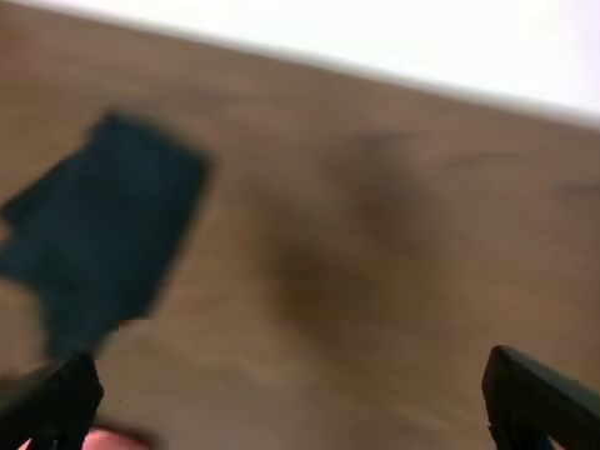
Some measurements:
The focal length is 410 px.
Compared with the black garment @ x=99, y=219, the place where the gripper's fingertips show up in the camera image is lower.
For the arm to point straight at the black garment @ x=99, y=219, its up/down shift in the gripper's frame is 7.0cm down.
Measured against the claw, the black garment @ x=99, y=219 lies left.
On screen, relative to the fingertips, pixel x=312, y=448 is lower.
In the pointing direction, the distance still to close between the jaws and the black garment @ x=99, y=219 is 23.1cm.
